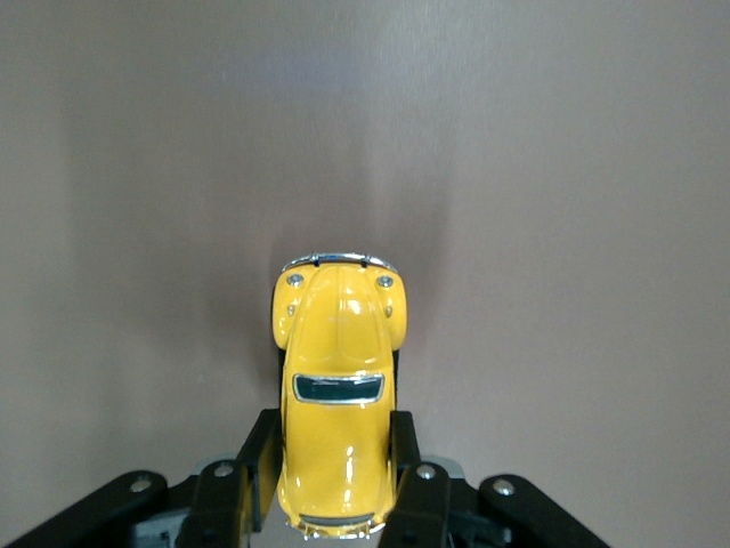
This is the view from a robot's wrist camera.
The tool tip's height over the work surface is 17 millimeters.
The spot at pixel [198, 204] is 0 millimeters above the work surface.
